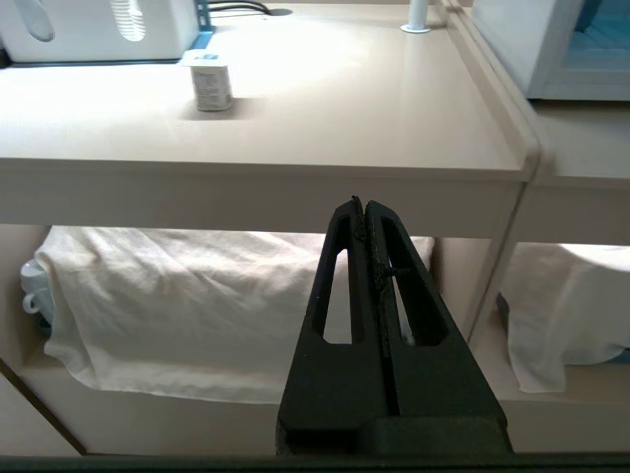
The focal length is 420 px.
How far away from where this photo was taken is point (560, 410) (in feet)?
2.557

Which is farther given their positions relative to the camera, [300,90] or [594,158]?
[300,90]

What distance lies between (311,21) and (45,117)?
0.537 m

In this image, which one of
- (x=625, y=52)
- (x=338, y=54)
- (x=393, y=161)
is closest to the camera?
(x=393, y=161)

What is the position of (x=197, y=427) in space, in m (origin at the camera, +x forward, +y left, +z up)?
(0.919, 0.252, -0.409)

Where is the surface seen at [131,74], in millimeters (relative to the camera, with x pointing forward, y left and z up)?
(658, 279, 246)

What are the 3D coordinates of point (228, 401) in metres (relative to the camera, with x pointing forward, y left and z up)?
(0.809, 0.162, -0.311)

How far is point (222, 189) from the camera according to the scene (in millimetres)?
481

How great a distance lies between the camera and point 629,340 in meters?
0.756

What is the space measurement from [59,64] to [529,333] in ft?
3.070

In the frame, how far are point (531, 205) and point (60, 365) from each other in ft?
2.890

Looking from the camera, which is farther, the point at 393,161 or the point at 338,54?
the point at 338,54

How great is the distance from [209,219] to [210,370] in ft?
1.362

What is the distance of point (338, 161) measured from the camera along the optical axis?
1.487 ft

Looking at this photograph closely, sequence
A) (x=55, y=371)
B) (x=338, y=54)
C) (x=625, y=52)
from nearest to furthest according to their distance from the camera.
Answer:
(x=625, y=52)
(x=338, y=54)
(x=55, y=371)

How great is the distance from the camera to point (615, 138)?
0.484 m

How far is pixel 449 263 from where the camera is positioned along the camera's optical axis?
0.711m

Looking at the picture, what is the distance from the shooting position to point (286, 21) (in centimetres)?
86.3

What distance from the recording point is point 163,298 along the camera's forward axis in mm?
801

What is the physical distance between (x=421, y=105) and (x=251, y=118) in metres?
0.220

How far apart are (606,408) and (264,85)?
825mm

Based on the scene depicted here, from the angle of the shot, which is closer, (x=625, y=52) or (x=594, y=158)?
(x=594, y=158)

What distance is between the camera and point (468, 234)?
506 mm
